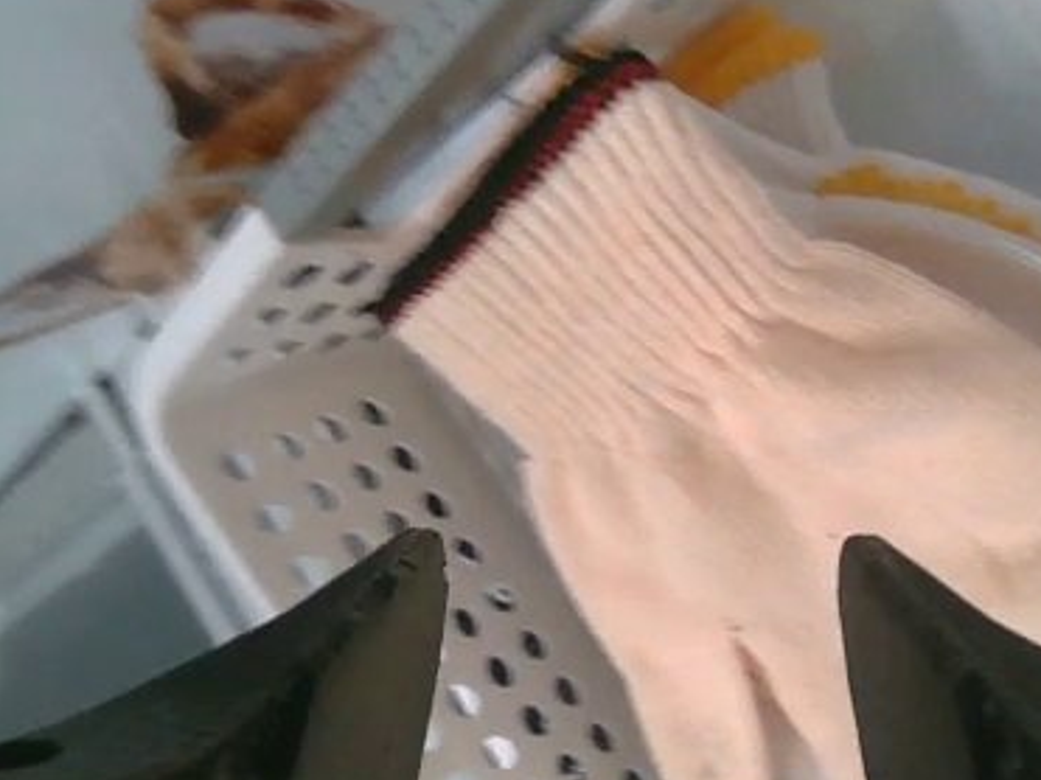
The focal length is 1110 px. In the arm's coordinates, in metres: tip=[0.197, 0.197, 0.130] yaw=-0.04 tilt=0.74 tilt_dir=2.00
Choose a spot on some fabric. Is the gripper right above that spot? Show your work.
Fabric: at (728, 394)
Where the gripper would land: (805, 425)
Error right in the picture ≈ -0.016 m
Error up in the picture ≈ 0.006 m
Picture right, in the arm's axes = (cos(yaw), sin(yaw)) = (cos(-0.04), sin(-0.04)) = (0.999, -0.040)
Picture up, in the arm's axes = (-sin(yaw), cos(yaw)) = (0.040, 0.999)
Move = error right × picture right + error up × picture up = -0.016 × (0.999, -0.040) + 0.006 × (0.040, 0.999) = (-0.016, 0.007) m
New position = tip + move = (0.197, 0.197) + (-0.016, 0.007) = (0.181, 0.204) m
Length of the move = √((-0.016)² + 0.007²) = 0.017 m
Lined up (within 0.02 m)? 0.017 < 0.02, so yes
